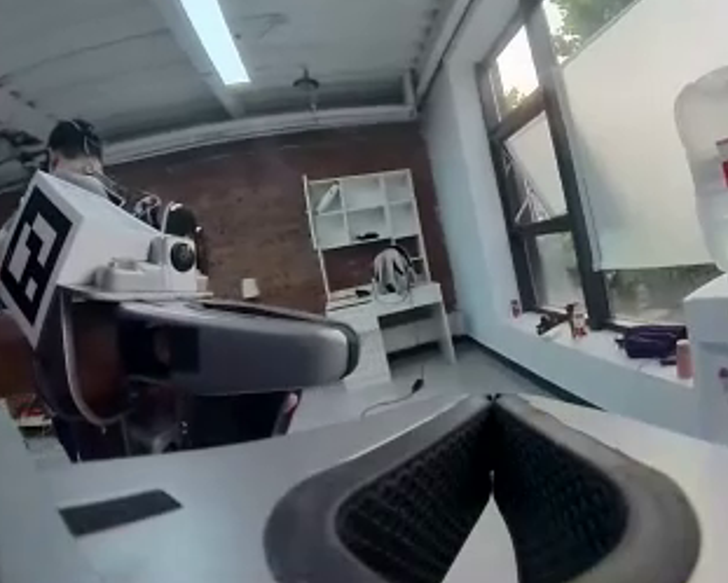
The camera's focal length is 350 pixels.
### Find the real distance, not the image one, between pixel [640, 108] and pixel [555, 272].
~139 cm

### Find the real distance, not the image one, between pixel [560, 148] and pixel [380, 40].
~191 cm

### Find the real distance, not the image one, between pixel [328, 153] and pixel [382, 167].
~58 cm

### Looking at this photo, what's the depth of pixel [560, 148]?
~176 cm

